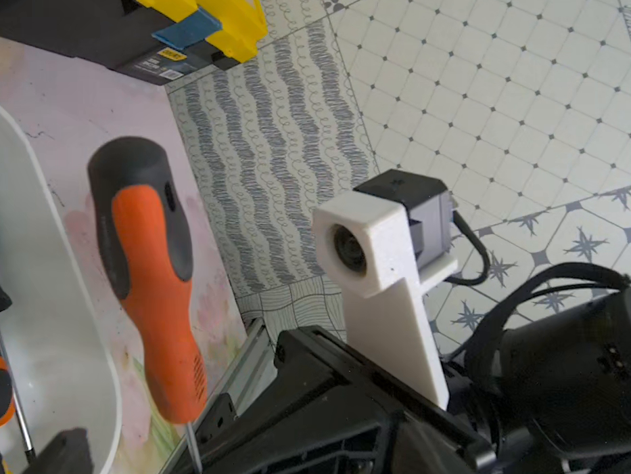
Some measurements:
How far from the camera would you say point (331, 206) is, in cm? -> 18.5
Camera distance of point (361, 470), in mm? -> 189
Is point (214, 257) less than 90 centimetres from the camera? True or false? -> true
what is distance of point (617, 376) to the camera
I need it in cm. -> 21.2
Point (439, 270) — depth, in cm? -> 19.4
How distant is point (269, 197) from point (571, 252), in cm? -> 44.2
